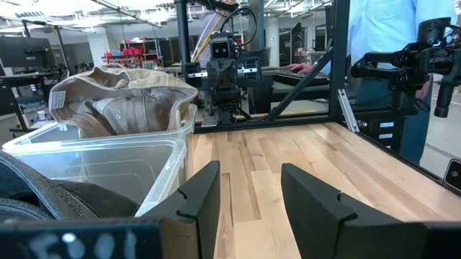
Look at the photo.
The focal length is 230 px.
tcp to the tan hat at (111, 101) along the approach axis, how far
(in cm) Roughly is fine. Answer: 27 cm
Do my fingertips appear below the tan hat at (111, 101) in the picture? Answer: yes
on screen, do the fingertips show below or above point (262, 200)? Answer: above
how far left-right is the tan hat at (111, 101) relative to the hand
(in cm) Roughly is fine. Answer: left: 20 cm
